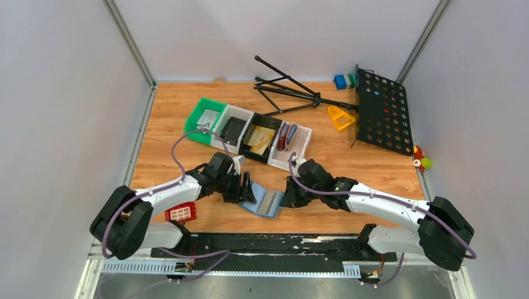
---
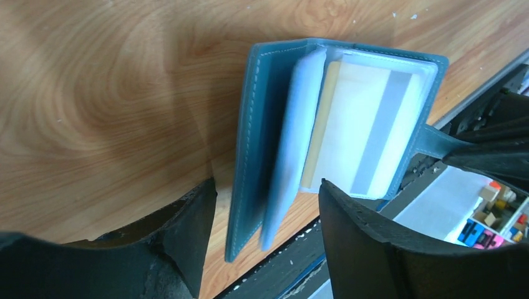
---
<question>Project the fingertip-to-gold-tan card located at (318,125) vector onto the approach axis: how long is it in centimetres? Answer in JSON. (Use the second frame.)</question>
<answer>{"result_cm": 3.5}</answer>
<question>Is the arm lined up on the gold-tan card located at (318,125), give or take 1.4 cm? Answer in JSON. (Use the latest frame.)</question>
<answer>{"result": false}</answer>
